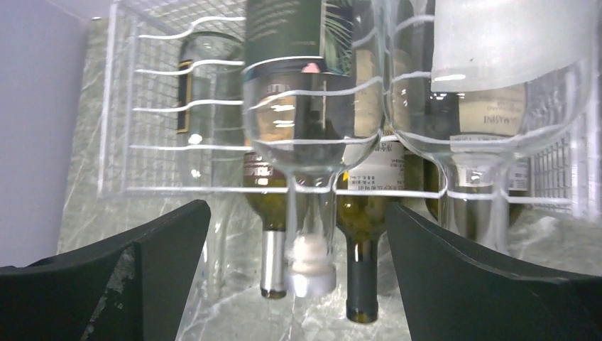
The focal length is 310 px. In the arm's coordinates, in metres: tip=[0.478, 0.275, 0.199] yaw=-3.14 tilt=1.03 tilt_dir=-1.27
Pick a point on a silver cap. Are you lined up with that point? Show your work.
Silver cap: pixel (312, 285)
Going straight down, the gripper lands at: (332, 205)
Gap right in the image ≈ -0.009 m
Gap up in the image ≈ -0.048 m
Image right, in the arm's axes = (cos(yaw), sin(yaw)) = (cos(-3.14), sin(-3.14)) = (-1.000, -0.002)
Image up, in the arm's axes = (-sin(yaw), cos(yaw)) = (0.002, -1.000)
Move = gap right × image right + gap up × image up = -0.009 × (-1.000, -0.002) + (-0.048) × (0.002, -1.000) = (0.009, 0.048) m
New position = tip + move = (0.478, 0.275) + (0.009, 0.048) = (0.487, 0.323) m
Distance to move = √(0.009² + 0.048²) = 0.049 m
Lined up (within 0.02 m)? 0.049 ≥ 0.02, so no
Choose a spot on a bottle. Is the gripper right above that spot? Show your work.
Bottle: pixel (377, 174)
Going straight down, the gripper lands at: (332, 205)
Gap right in the image ≈ 0.012 m
Gap up in the image ≈ 0.024 m
Image right, in the arm's axes = (cos(yaw), sin(yaw)) = (cos(-3.14), sin(-3.14)) = (-1.000, -0.002)
Image up, in the arm's axes = (-sin(yaw), cos(yaw)) = (0.002, -1.000)
Move = gap right × image right + gap up × image up = 0.012 × (-1.000, -0.002) + 0.024 × (0.002, -1.000) = (-0.012, -0.024) m
New position = tip + move = (0.478, 0.275) + (-0.012, -0.024) = (0.466, 0.251) m
Distance to move = √((-0.012)² + (-0.024)²) = 0.027 m
Lined up (within 0.02 m)? 0.027 ≥ 0.02, so no
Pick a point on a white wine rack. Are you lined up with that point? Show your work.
White wine rack: pixel (136, 145)
Going straight down, the gripper lands at: (332, 205)
Gap right in the image ≈ -0.233 m
Gap up in the image ≈ 0.059 m
Image right, in the arm's axes = (cos(yaw), sin(yaw)) = (cos(-3.14), sin(-3.14)) = (-1.000, -0.002)
Image up, in the arm's axes = (-sin(yaw), cos(yaw)) = (0.002, -1.000)
Move = gap right × image right + gap up × image up = -0.233 × (-1.000, -0.002) + 0.059 × (0.002, -1.000) = (0.233, -0.059) m
New position = tip + move = (0.478, 0.275) + (0.233, -0.059) = (0.711, 0.216) m
Distance to move = √(0.233² + (-0.059)²) = 0.240 m
Lined up (within 0.02 m)? 0.240 ≥ 0.02, so no
